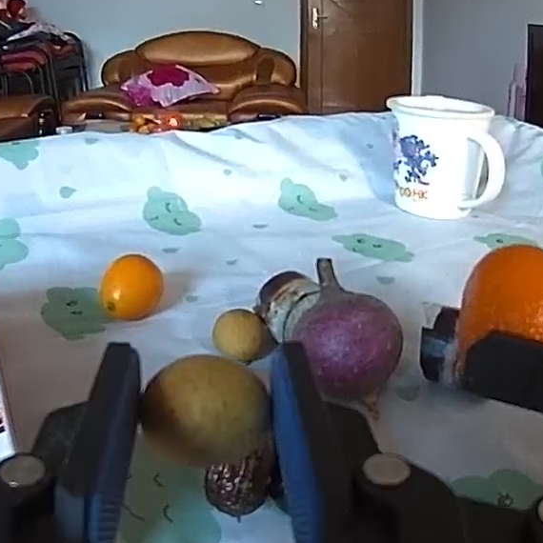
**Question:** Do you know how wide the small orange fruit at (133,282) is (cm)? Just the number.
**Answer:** 3.6

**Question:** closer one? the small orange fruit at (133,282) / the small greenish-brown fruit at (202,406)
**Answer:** small greenish-brown fruit

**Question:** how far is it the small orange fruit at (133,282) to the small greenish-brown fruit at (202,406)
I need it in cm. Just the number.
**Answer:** 21.6

